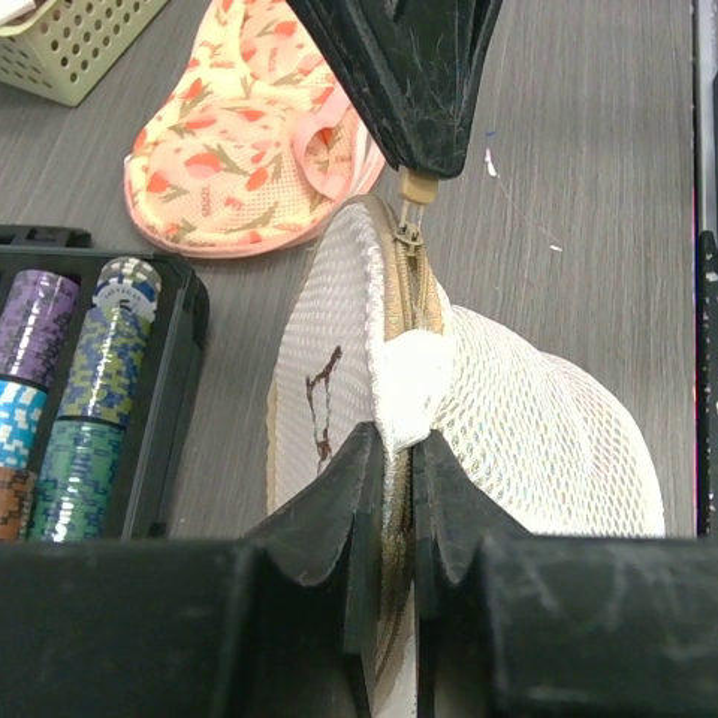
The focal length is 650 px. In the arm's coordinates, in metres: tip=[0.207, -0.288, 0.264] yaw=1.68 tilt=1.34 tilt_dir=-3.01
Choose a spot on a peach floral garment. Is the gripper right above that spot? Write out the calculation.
Peach floral garment: pixel (253, 156)
Where the gripper would land: (394, 440)
Offset right in the picture ~ -0.120 m
Offset up in the picture ~ 0.287 m
Picture right, in the arm's axes = (cos(yaw), sin(yaw)) = (cos(1.68), sin(1.68)) = (-0.109, 0.994)
Picture up, in the arm's axes = (-sin(yaw), cos(yaw)) = (-0.994, -0.109)
Move = offset right * picture right + offset up * picture up = -0.120 * (-0.109, 0.994) + 0.287 * (-0.994, -0.109) = (-0.272, -0.151) m
Goal = tip + move = (0.207, -0.288) + (-0.272, -0.151) = (-0.065, -0.439) m
Length of the move = sqrt((-0.272)**2 + (-0.151)**2) = 0.311 m
Lined up (within 0.02 m)? 0.311 >= 0.02, so no
